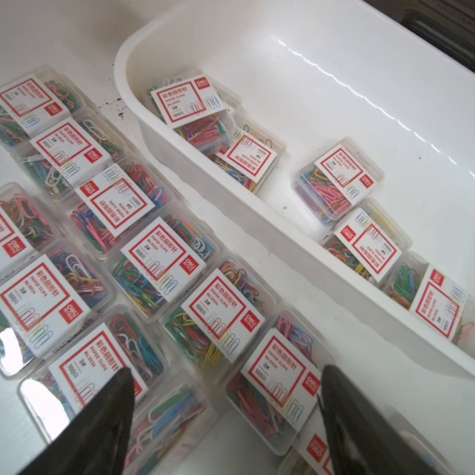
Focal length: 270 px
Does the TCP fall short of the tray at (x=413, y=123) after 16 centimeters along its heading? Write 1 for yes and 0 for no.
1
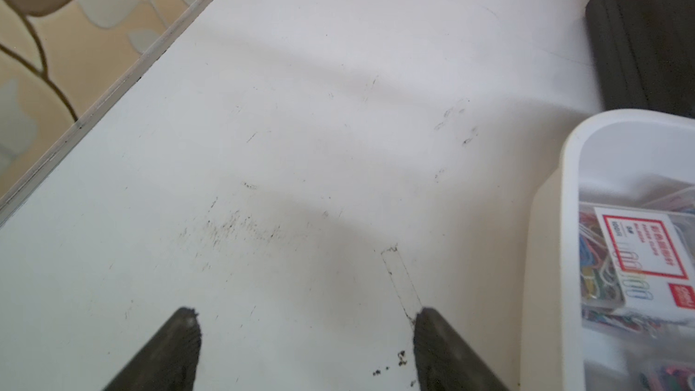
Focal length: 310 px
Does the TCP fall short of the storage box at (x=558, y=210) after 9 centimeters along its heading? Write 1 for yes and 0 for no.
0
